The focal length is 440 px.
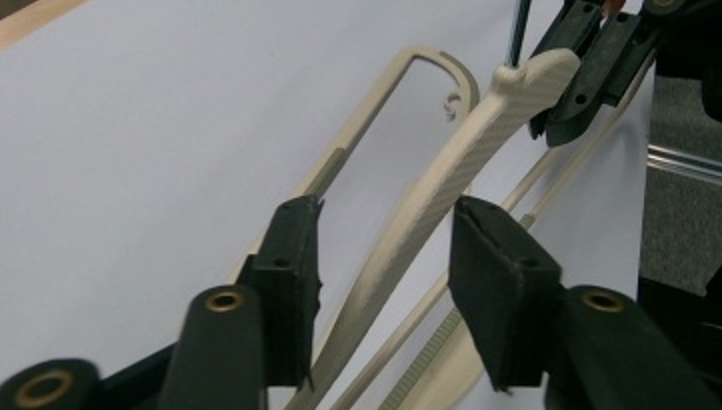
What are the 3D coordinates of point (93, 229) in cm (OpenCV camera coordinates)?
(-15.3, 1.4, 23.9)

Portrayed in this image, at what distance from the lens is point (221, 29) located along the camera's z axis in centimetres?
37.4

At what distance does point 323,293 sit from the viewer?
216 millimetres

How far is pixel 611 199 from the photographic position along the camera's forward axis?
0.25 m

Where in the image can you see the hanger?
(435, 197)

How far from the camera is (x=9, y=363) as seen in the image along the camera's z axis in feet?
0.63

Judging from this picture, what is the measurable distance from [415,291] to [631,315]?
0.495 feet

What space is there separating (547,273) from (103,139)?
30.2 cm

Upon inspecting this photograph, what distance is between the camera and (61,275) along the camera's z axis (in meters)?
0.22

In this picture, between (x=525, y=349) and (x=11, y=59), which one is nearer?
(x=525, y=349)

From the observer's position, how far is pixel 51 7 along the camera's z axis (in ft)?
1.45

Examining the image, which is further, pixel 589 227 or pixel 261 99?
pixel 261 99

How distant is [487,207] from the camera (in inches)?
3.85

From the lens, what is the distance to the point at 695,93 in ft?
4.27

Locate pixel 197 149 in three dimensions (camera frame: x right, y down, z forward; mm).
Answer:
(-108, -37, 280)

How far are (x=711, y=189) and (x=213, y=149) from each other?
4.061 feet

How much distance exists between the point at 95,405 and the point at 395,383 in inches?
5.91

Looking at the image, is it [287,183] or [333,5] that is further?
[333,5]
